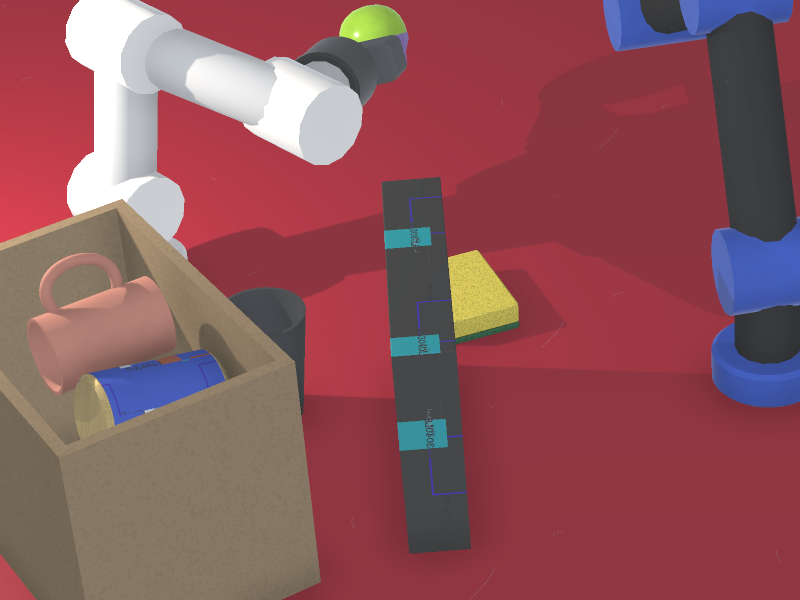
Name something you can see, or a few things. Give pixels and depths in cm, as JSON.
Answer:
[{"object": "box", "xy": [425, 366], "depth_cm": 201.5}]

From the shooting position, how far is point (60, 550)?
1.985m

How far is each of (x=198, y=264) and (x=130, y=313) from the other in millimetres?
445

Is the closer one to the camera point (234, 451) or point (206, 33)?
point (234, 451)

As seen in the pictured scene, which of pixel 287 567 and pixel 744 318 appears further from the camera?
pixel 744 318

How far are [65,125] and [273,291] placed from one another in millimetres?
573

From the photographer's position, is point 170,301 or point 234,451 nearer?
point 234,451

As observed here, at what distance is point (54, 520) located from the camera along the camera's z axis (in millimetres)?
1969

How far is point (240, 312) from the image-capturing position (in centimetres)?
203.7

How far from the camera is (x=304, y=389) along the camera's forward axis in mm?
2322

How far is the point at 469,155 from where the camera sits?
2.641m

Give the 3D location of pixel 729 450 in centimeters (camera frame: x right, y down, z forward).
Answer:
(28.1, 12.8, 220.3)

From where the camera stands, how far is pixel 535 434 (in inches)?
88.25

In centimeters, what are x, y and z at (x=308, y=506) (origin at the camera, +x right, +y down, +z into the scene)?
(-7.3, 16.4, 205.3)

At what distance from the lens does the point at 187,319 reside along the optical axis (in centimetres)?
212.4

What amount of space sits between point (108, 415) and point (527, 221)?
64.9 centimetres

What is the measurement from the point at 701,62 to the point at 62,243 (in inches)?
34.47

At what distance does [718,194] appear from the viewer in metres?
2.544
